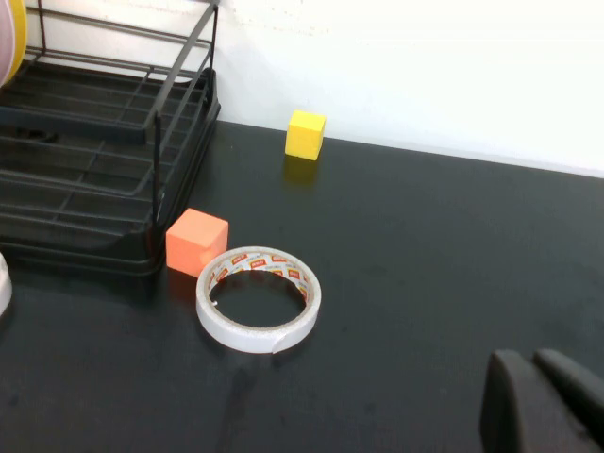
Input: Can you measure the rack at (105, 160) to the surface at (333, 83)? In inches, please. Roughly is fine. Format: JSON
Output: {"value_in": 11}
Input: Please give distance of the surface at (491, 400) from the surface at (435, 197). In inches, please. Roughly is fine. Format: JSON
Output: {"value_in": 20}
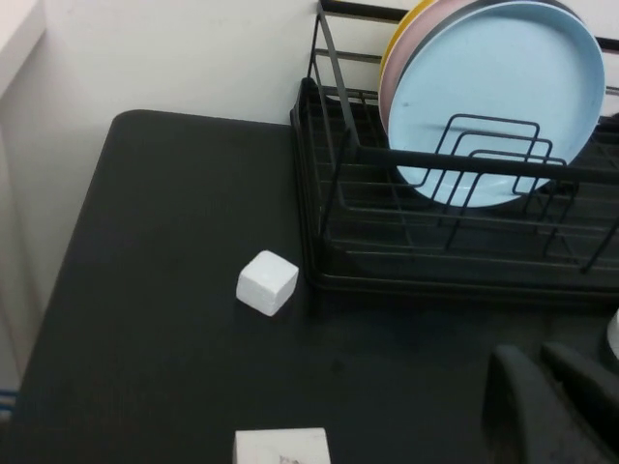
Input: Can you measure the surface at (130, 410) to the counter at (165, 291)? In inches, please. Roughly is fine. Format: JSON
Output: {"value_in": 4}
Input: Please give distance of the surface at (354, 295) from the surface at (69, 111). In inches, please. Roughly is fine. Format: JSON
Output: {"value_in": 17}
